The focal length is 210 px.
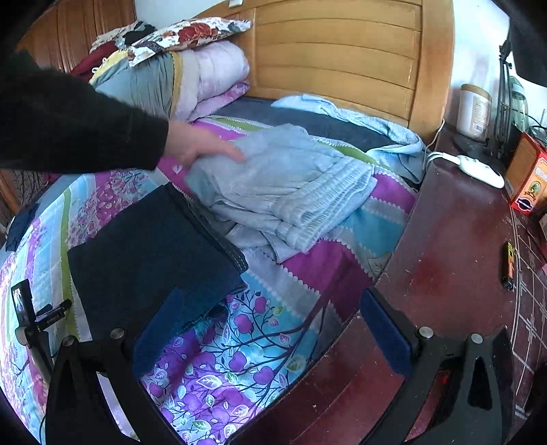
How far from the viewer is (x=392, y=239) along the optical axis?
0.278 meters

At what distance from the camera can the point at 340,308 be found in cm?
23.5

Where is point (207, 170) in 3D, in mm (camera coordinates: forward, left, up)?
(374, 118, 108)

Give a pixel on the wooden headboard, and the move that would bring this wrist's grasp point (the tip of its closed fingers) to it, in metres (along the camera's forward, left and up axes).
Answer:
(342, 55), offset (0.319, -0.213, 0.553)

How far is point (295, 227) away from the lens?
0.968 feet

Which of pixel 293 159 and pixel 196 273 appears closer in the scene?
pixel 196 273

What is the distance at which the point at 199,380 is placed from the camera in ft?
0.622

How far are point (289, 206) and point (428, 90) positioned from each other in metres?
0.506

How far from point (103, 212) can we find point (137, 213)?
0.734ft

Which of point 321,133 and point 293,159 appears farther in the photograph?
point 321,133

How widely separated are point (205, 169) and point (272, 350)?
322 millimetres

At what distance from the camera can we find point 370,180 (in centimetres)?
33.6

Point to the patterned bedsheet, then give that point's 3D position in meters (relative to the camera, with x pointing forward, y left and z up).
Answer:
(239, 342), at (0.225, 0.037, -0.137)

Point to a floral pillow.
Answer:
(191, 35)

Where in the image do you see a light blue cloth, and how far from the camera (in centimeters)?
(376, 127), 49.1 centimeters

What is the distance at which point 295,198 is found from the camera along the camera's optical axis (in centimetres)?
32.0

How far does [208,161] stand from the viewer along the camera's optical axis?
38.2cm

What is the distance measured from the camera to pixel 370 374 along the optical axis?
11.7cm

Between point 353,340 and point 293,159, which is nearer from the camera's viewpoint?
point 353,340

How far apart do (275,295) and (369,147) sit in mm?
404

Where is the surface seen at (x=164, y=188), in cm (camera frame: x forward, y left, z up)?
(37.4, 20.8, 7.8)
